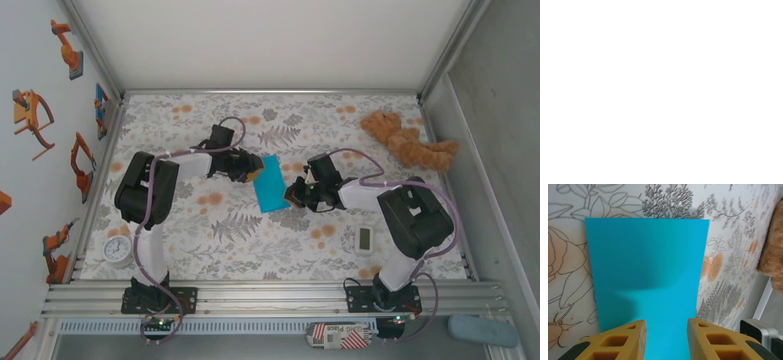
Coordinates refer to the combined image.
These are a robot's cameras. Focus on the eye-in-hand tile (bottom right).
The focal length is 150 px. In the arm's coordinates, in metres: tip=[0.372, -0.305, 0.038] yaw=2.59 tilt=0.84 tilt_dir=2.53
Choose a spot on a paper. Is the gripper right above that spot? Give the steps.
Paper: pixel (647, 265)
Going straight down, the gripper lands at: (653, 316)
Offset right in the image: about -0.001 m
Offset up in the image: about 0.039 m
Image right, in the arm's axes = (cos(yaw), sin(yaw)) = (cos(2.59), sin(2.59)) = (-0.852, 0.524)
Image up, in the arm's axes = (-sin(yaw), cos(yaw)) = (-0.524, -0.852)
Move = offset right * image right + offset up * image up = -0.001 * (-0.852, 0.524) + 0.039 * (-0.524, -0.852) = (-0.020, -0.034) m
Target = tip + move = (0.372, -0.305) + (-0.020, -0.034) = (0.352, -0.339) m
Distance to move = sqrt((-0.020)^2 + (-0.034)^2) = 0.039 m
Lined up (within 0.02 m)? 0.039 >= 0.02, so no
